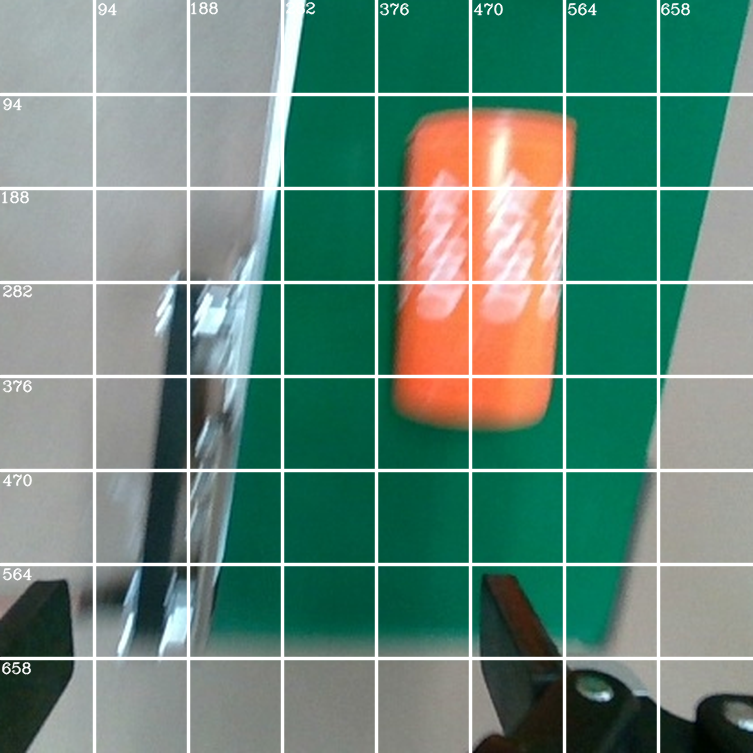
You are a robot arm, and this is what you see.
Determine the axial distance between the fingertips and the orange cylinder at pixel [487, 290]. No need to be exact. 45 mm
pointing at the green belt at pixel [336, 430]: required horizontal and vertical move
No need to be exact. right: 14 mm and up: 25 mm
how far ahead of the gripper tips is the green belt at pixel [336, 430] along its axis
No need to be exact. 63 mm
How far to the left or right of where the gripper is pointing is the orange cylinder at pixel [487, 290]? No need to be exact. right: 58 mm
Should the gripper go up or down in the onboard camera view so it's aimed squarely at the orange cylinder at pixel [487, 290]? up
